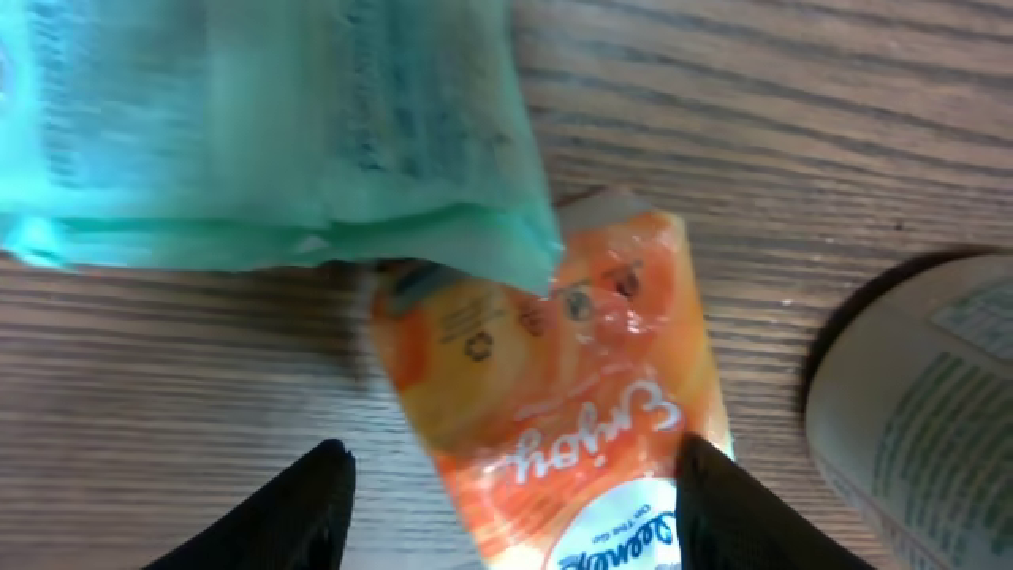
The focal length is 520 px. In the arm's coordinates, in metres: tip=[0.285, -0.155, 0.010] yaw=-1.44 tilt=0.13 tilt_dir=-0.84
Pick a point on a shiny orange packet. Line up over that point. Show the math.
Shiny orange packet: pixel (553, 414)
Where the gripper would land: (503, 468)
Gap right in the image ≈ 0.006 m
Gap up in the image ≈ 0.019 m
Image right, in the arm's axes = (cos(yaw), sin(yaw)) = (cos(-1.44), sin(-1.44)) = (0.130, -0.991)
Image up, in the arm's axes = (-sin(yaw), cos(yaw)) = (0.991, 0.130)
Move = gap right × image right + gap up × image up = 0.006 × (0.130, -0.991) + 0.019 × (0.991, 0.130) = (0.020, -0.003) m
New position = tip + move = (0.285, -0.155) + (0.020, -0.003) = (0.305, -0.158) m
Distance to move = √(0.020² + (-0.003)²) = 0.02022 m
Lined up already (within 0.02 m)? 0.02022 ≥ 0.02, so no
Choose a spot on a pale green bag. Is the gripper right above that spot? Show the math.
Pale green bag: pixel (271, 129)
Where the gripper would land: (503, 468)
Gap right in the image ≈ -0.030 m
Gap up in the image ≈ 0.060 m
Image right, in the arm's axes = (cos(yaw), sin(yaw)) = (cos(-1.44), sin(-1.44)) = (0.130, -0.991)
Image up, in the arm's axes = (-sin(yaw), cos(yaw)) = (0.991, 0.130)
Move = gap right × image right + gap up × image up = -0.030 × (0.130, -0.991) + 0.060 × (0.991, 0.130) = (0.056, 0.038) m
New position = tip + move = (0.285, -0.155) + (0.056, 0.038) = (0.341, -0.117) m
Distance to move = √(0.056² + 0.038²) = 0.068 m
Lined up (within 0.02 m)? 0.068 ≥ 0.02, so no
